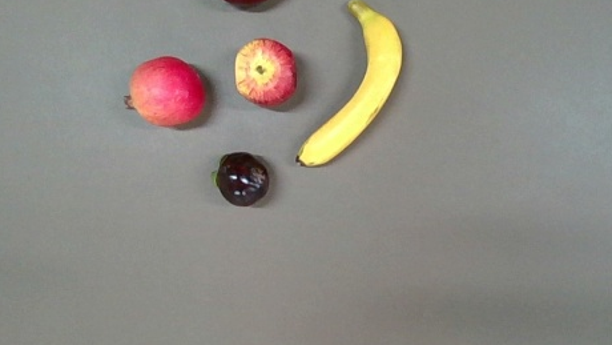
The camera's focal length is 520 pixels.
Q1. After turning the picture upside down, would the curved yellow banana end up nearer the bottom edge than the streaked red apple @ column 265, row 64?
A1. no

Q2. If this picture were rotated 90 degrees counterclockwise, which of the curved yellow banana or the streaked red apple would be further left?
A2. the streaked red apple

